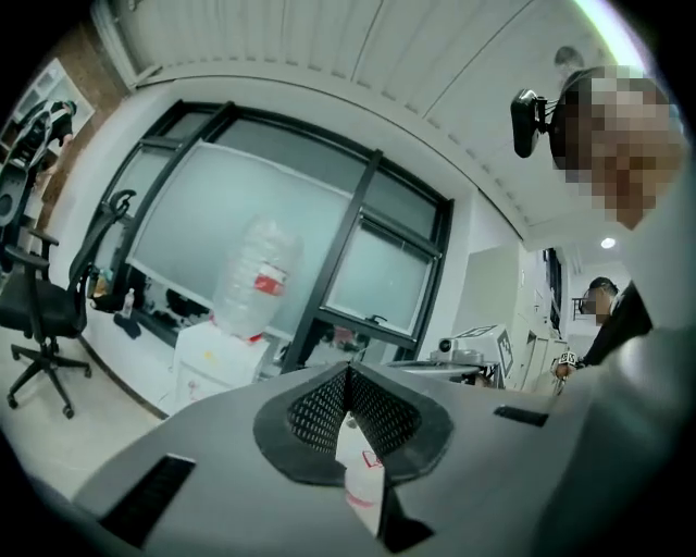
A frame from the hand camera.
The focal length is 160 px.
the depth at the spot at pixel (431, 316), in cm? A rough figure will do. 130 cm.
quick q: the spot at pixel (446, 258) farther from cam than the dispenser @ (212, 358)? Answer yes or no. Yes.
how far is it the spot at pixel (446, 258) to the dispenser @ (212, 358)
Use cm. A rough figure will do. 174 cm.
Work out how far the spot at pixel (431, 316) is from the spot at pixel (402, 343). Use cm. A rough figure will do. 34 cm.
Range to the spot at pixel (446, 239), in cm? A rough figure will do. 143 cm.
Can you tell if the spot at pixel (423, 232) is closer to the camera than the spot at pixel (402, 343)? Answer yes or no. No.
